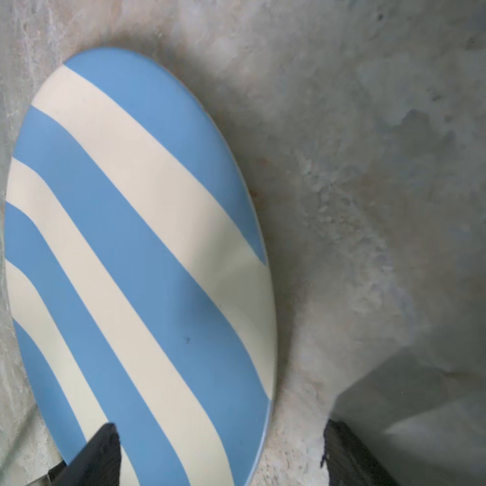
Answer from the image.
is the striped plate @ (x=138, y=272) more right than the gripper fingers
No
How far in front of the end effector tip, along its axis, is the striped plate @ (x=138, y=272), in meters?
0.057
